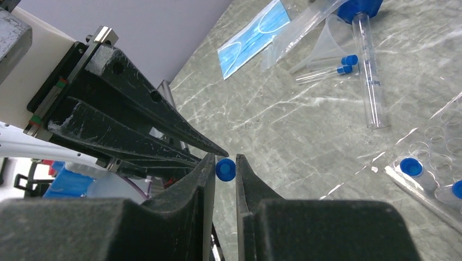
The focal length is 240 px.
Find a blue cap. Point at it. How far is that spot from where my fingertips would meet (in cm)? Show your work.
Where the fingertips would meet: pixel (226, 159), depth ≈ 14.9 cm
Blue cap: pixel (225, 168), depth ≈ 13.4 cm
Forward = object depth - fingertip depth = 13.4 - 14.9 = -1.5 cm
Right of the fingertips ≈ 0.0 cm
Down from the fingertips ≈ 0.3 cm
Distance = √(forward² + right² + down²) = √((-1.5)² + 0.0² + 0.3²) = 1.5 cm
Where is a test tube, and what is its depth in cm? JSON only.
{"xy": [376, 118], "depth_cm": 27.4}
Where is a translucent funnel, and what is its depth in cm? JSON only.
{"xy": [334, 45], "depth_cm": 32.4}
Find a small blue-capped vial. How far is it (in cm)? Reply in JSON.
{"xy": [411, 167], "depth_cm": 17.4}
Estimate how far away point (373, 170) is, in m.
0.265
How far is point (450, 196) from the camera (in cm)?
21.6
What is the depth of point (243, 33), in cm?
51.4
